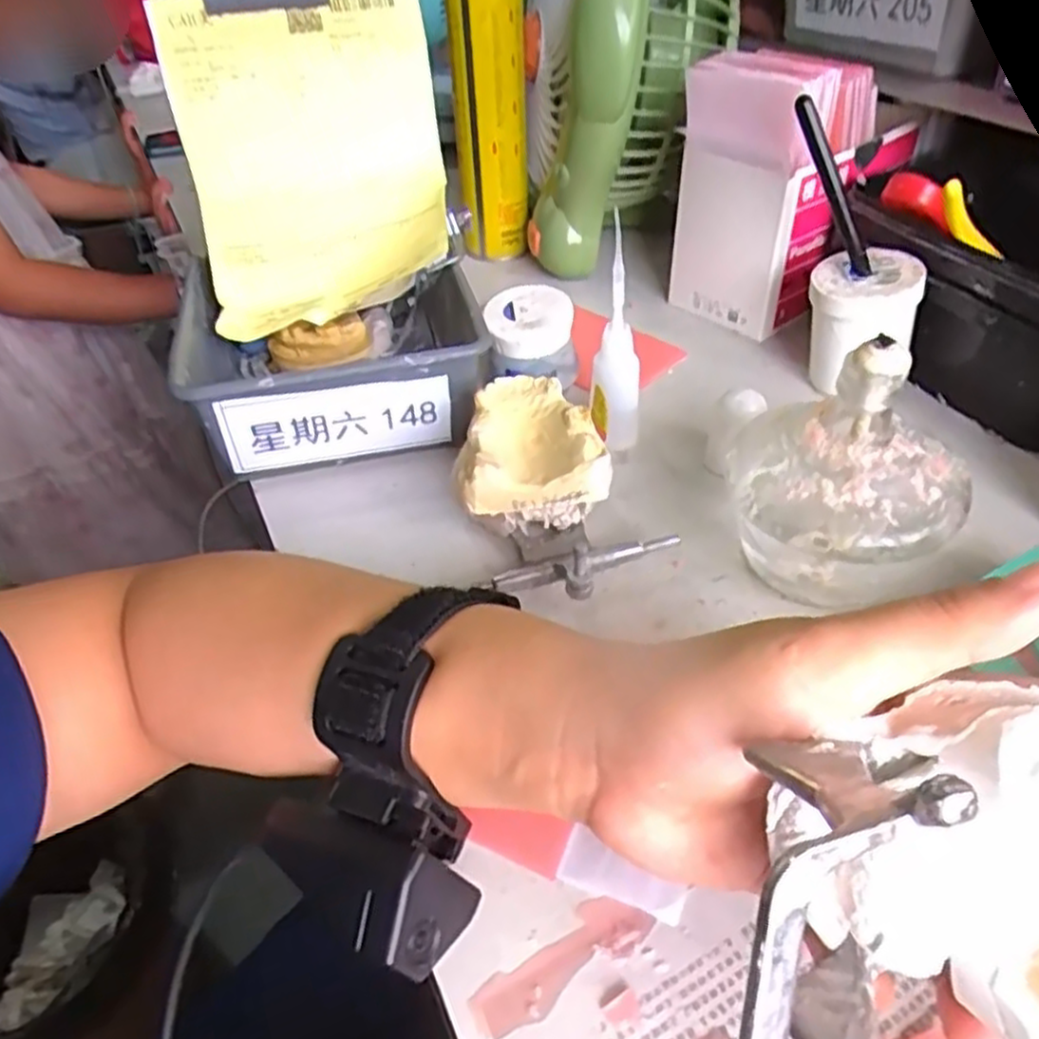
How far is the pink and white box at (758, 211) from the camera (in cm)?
49.0
